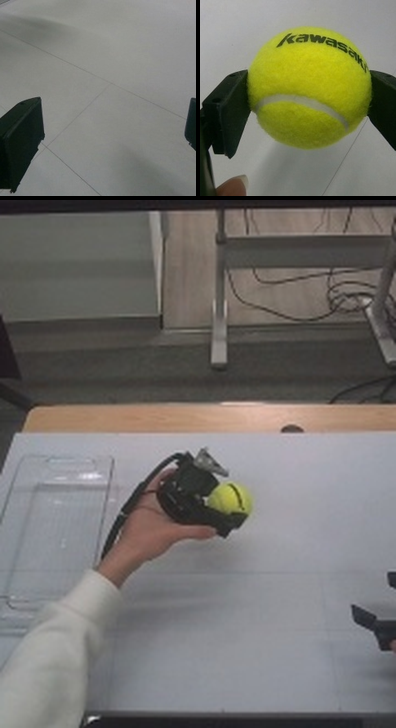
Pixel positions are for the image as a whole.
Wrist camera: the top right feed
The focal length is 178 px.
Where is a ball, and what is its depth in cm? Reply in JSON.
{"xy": [309, 88], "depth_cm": 8.2}
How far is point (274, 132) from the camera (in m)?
0.098
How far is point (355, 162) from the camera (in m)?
0.180
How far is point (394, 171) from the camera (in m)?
0.178
